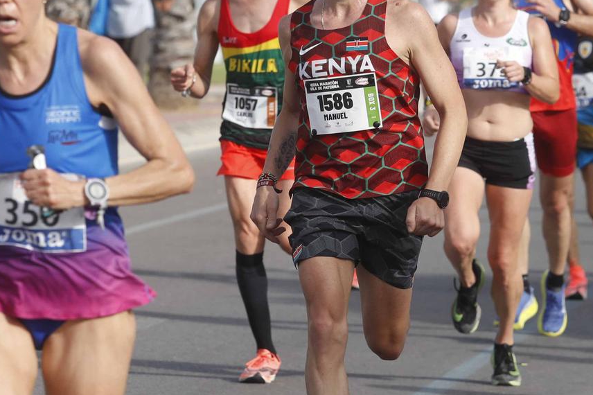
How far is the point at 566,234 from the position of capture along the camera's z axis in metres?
18.8

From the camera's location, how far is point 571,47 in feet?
62.6

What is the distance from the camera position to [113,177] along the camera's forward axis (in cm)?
918

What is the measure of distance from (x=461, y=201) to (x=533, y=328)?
316cm

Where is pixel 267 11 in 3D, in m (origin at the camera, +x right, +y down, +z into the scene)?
(-0.13, -0.82, 16.17)

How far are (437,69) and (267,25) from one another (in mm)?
3871

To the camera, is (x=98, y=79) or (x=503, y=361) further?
(x=503, y=361)

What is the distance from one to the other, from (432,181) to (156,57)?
37.2m

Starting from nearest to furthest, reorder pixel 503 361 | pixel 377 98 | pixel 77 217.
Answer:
pixel 77 217 < pixel 377 98 < pixel 503 361

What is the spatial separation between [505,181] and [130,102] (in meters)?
7.66

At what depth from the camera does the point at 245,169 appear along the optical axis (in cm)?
1623

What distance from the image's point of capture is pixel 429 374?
54.4ft

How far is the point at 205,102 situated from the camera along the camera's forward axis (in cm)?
4913

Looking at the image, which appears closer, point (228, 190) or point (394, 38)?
point (394, 38)

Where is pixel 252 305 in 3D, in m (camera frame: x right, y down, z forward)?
(-0.19, 0.48, 16.09)

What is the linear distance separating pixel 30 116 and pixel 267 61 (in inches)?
280

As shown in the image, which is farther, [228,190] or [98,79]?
[228,190]

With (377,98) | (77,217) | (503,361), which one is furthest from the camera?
(503,361)

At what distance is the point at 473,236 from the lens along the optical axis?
16849 millimetres

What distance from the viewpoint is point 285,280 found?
2224 centimetres

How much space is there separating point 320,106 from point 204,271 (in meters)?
10.7

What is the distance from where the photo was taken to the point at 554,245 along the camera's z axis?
61.8 feet

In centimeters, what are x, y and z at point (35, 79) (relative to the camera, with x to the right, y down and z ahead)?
(-65, -29, 910)
